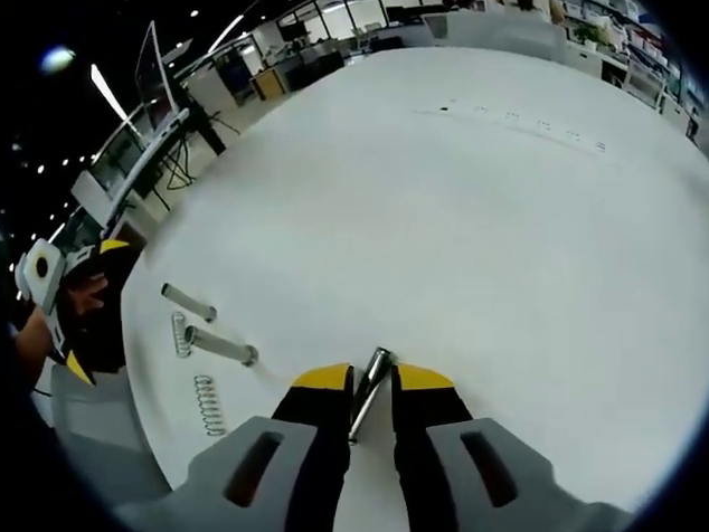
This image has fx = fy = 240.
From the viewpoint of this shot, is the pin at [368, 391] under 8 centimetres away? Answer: No
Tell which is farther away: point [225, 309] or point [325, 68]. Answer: point [325, 68]
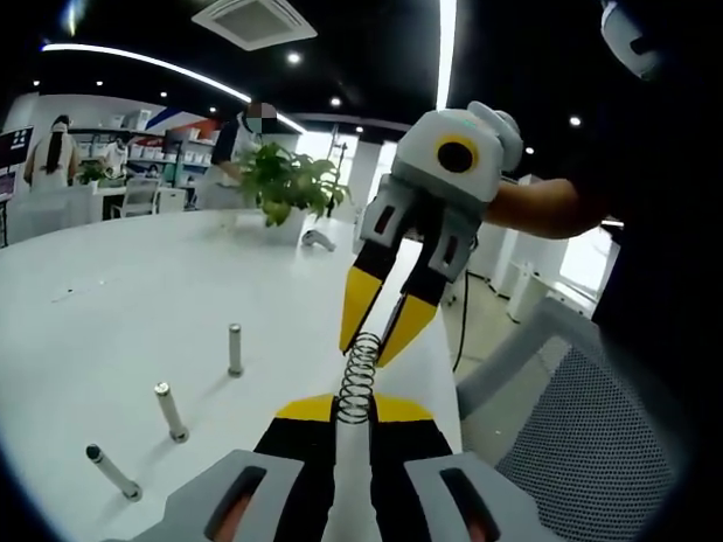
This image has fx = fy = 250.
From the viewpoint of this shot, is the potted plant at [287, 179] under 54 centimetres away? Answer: No
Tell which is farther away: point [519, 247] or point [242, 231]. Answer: point [519, 247]
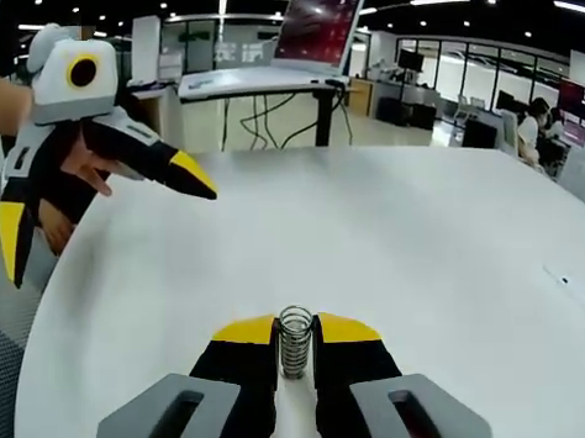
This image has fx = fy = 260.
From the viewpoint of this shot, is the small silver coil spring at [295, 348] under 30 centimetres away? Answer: Yes
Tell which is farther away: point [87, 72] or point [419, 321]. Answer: point [419, 321]
